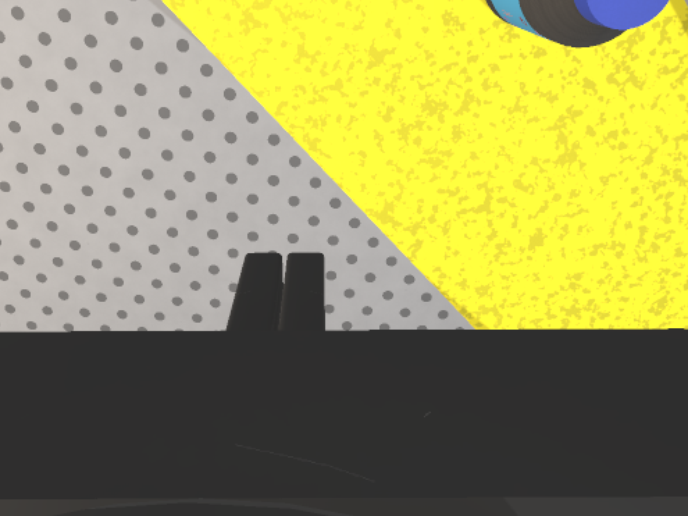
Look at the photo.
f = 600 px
Straight-line distance, the spot at (x=502, y=248) to the spot at (x=364, y=24)?
1: 16.0 cm 2: 55.1 cm 3: 29.7 cm
1
Could you work out the distance between the spot at (x=84, y=134) and the spot at (x=423, y=142)?
1: 87.9 cm 2: 42.3 cm
1
For this image, determine the depth of the spot at (x=157, y=7).
1: 409.3 cm 2: 851.7 cm 3: 196.7 cm 4: 94.5 cm
4
What's the distance to the spot at (x=423, y=142) from the camera position?
1: 73.9 cm 2: 15.9 cm 3: 159.0 cm 4: 34.3 cm
4
Quick one: depth of the spot at (x=255, y=120)?
1: 33.5 cm 2: 48.8 cm 3: 103.4 cm 4: 71.0 cm
3
